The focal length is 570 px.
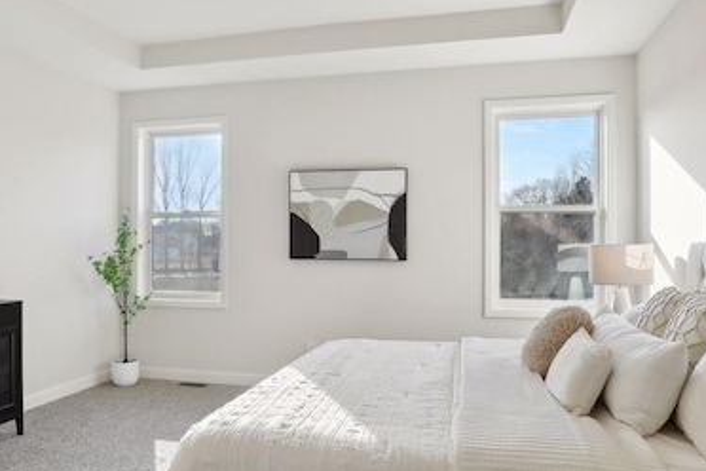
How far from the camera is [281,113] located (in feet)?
15.9

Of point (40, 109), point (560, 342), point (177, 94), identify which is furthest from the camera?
point (177, 94)

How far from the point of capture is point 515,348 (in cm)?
295

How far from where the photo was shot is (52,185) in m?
4.42

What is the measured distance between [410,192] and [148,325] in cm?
264

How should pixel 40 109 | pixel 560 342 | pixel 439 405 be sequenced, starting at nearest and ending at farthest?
pixel 439 405 < pixel 560 342 < pixel 40 109

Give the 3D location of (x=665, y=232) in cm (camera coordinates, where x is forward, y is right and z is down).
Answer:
(363, 192, -1)

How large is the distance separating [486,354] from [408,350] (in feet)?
1.42

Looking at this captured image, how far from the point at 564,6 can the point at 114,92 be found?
3788mm

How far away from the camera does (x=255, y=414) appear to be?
183 cm

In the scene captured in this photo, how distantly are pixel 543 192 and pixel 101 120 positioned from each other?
379cm

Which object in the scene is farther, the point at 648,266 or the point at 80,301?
the point at 80,301

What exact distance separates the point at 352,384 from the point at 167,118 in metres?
3.65

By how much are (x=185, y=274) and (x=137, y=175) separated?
101 cm

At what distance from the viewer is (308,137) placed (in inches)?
189

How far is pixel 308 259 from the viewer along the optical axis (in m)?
4.78

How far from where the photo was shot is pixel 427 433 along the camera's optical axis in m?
1.74

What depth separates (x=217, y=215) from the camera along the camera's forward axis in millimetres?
5083

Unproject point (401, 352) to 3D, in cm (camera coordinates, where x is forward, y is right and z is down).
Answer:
(299, 25, 61)

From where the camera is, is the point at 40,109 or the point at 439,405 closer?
the point at 439,405

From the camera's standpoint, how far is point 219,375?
4.93 meters

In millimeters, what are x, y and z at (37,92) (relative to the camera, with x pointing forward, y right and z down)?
(4276, -2396, -1081)
